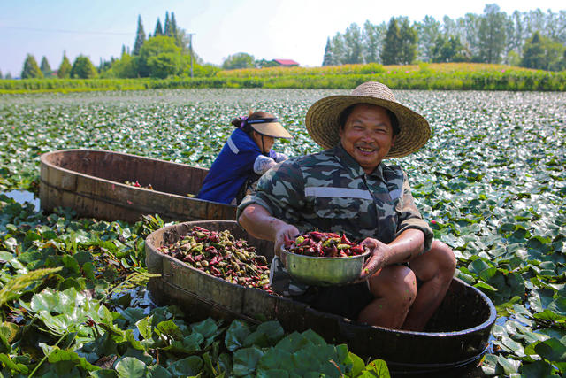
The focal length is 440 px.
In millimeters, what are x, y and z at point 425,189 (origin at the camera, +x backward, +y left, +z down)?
(-5312, -1726, 0)

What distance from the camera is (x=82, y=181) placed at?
14.2ft

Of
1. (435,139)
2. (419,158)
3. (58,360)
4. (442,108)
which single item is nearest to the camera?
(58,360)

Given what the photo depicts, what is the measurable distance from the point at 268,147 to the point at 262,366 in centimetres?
290

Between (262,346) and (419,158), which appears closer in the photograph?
(262,346)

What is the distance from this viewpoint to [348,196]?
2.19 metres

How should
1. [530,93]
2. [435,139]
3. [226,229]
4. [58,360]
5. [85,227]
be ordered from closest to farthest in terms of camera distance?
1. [58,360]
2. [226,229]
3. [85,227]
4. [435,139]
5. [530,93]

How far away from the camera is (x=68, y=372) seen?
1.80 metres

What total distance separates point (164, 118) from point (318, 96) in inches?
429

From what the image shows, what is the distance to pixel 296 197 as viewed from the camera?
86.0 inches

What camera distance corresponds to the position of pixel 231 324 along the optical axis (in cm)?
216

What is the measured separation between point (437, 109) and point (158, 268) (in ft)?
44.9

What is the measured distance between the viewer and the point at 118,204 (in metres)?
4.16

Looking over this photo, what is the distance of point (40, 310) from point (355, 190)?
1.63 meters

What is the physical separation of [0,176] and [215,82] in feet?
99.7

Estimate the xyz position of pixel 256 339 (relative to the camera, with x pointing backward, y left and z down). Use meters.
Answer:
(-2.00, 0.12, 0.68)

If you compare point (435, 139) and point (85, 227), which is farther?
point (435, 139)

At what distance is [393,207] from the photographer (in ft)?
7.49

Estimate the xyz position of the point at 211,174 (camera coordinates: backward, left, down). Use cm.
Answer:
(-433, 70, -14)

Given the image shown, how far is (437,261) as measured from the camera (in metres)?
2.19

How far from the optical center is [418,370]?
6.42 feet

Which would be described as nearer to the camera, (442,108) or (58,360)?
(58,360)

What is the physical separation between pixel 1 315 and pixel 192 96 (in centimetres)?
2278
